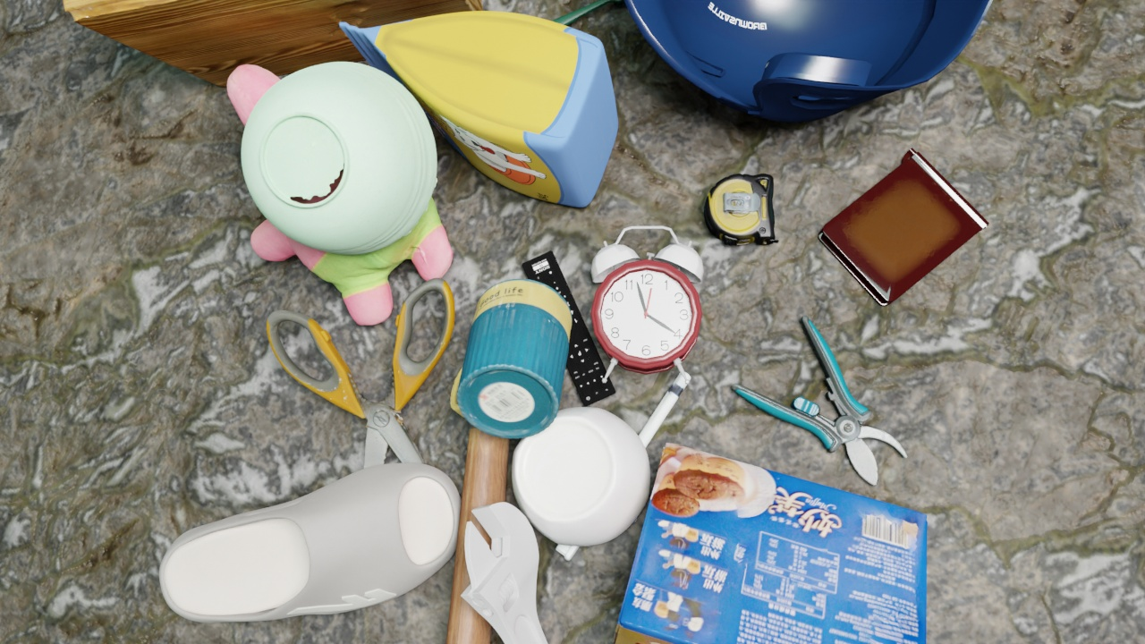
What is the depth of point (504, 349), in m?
0.623
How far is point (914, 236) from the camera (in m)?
0.693
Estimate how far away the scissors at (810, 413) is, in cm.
68.2
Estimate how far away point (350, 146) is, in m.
0.576
